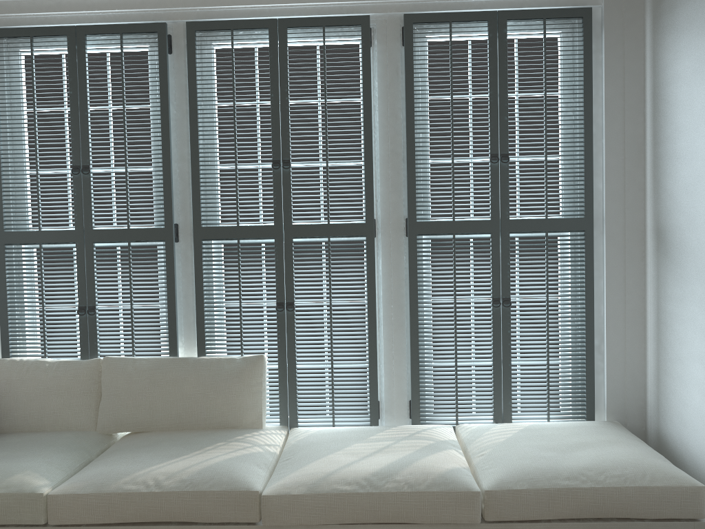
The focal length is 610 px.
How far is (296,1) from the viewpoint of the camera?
2.86 metres

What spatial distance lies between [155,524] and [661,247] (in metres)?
2.36

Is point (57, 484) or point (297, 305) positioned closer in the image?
point (57, 484)

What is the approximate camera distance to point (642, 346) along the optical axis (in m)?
2.87

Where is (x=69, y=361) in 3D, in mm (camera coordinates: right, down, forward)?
(-1343, 460, 2901)

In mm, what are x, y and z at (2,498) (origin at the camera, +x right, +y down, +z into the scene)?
(-1265, 845, 2206)

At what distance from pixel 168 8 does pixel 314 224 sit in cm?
123

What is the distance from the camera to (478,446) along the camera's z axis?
2567 mm

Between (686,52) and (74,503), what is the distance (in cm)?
290

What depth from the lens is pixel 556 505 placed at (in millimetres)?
2143

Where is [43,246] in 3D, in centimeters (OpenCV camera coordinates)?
(-154, -9, 303)

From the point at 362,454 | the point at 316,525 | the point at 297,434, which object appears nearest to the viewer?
the point at 316,525

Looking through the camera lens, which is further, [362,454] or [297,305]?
[297,305]

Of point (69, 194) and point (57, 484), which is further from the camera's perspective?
point (69, 194)

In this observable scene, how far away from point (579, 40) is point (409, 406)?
1.88 meters

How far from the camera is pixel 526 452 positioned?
2.42 m

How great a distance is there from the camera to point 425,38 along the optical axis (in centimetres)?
290

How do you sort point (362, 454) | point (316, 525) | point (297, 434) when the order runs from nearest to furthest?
point (316, 525) < point (362, 454) < point (297, 434)

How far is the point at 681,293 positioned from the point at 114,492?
92.3 inches

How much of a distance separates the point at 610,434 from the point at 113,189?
8.17ft

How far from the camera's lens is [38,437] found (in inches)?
107

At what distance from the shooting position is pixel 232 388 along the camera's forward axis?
279 cm

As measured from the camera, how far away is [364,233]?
2877mm
